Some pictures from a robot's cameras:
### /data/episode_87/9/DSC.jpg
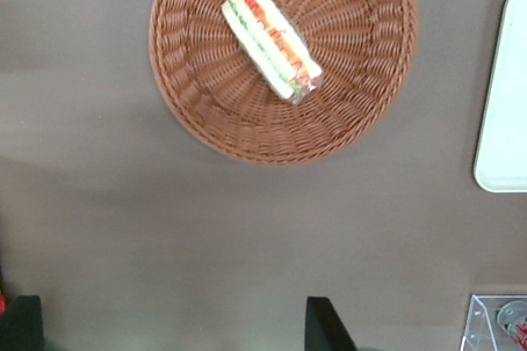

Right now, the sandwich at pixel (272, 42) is 0.35 metres from the gripper tips.
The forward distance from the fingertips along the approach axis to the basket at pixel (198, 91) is 0.41 metres.
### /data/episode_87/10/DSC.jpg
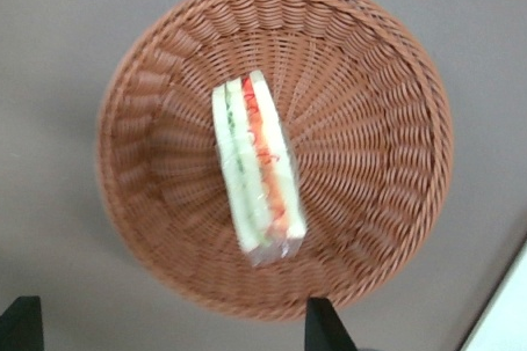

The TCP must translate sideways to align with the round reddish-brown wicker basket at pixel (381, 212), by 0.17 metres to the right.
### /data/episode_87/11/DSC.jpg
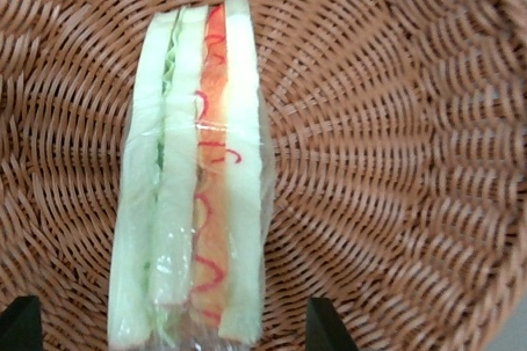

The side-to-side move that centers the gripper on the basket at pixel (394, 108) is 0.11 metres to the right.
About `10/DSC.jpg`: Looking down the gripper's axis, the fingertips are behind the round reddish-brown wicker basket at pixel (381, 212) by 0.24 metres.
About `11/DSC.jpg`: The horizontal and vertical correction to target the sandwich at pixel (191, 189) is 0.01 metres to the right and 0.04 metres up.
